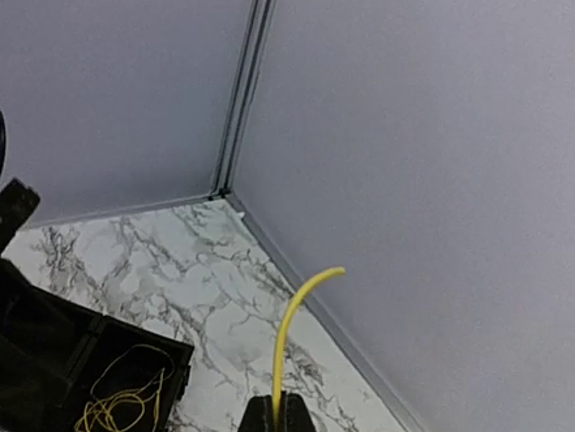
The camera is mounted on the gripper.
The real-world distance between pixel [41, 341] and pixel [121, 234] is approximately 44.9 centimeters.
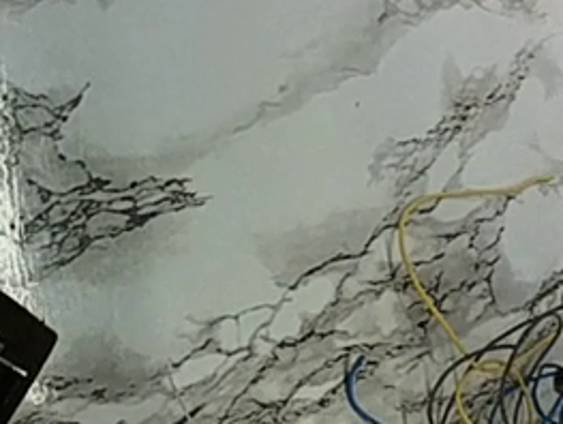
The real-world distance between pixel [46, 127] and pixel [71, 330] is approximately 6.9 centimeters.
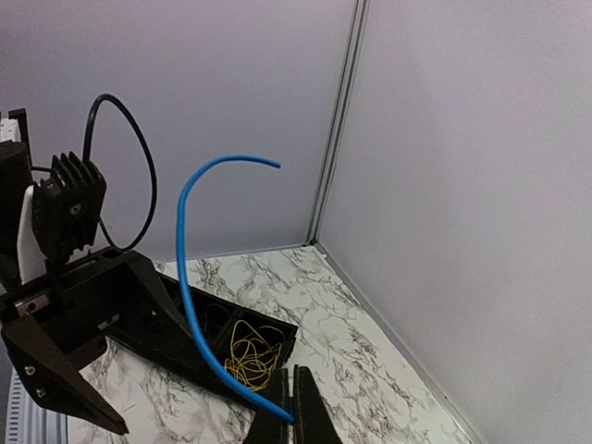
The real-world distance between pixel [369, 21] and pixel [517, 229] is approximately 63.9 centimeters.
